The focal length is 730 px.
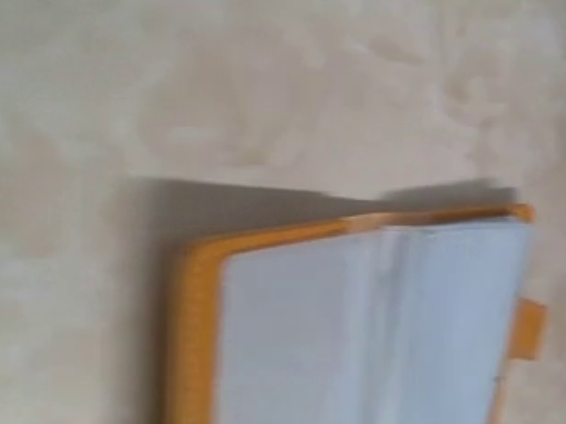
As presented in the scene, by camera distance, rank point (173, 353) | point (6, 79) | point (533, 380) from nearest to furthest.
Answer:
point (6, 79) < point (173, 353) < point (533, 380)

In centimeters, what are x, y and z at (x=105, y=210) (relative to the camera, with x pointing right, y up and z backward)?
(-3.8, 0.0, -15.8)

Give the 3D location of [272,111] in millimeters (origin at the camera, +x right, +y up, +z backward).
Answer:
(-2, 25, -184)

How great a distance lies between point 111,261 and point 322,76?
0.074 meters

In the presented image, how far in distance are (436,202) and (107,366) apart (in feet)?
0.394

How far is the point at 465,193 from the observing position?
9.66 inches

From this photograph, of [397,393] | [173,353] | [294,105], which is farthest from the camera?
[397,393]

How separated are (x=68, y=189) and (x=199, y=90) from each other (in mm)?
38

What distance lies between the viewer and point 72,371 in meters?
0.159

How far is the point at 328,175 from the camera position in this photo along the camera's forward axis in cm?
20.0

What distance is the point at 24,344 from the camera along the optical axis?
0.496ft

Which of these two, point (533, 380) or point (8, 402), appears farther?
point (533, 380)

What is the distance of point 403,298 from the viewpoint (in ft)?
0.695

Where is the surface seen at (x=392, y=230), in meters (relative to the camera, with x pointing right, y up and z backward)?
(0.031, -0.005, -0.206)

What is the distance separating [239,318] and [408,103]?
8.7 cm

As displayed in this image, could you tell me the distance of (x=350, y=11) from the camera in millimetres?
195

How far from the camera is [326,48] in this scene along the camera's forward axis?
0.628 feet

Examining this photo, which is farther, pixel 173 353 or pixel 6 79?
pixel 173 353

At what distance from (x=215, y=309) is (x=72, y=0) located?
0.072 metres

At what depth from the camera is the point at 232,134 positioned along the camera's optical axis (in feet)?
0.579

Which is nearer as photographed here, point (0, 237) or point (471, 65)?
point (0, 237)

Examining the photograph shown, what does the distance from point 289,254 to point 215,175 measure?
0.026 meters

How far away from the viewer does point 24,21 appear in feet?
0.461
